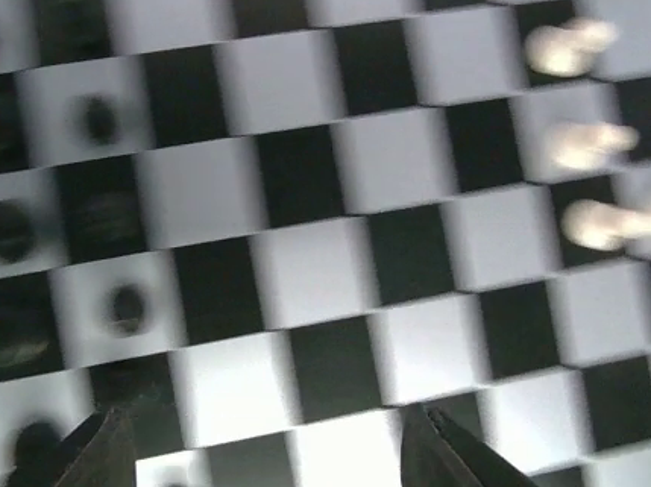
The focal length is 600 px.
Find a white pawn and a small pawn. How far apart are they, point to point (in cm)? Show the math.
White pawn: at (568, 49), depth ≈ 19.9 cm
Small pawn: at (578, 146), depth ≈ 19.9 cm
Difference in the image plane ≈ 3.3 cm
Depth difference = 19.9 - 19.9 = 0.0 cm
Distance = √(difference in the image plane² + depth difference²) = √(3.3² + 0.0²) = 3.3 cm
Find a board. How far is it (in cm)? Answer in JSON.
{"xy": [261, 116], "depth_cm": 19.4}
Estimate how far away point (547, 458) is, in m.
0.197
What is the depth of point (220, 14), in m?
0.195
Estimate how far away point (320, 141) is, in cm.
19.5
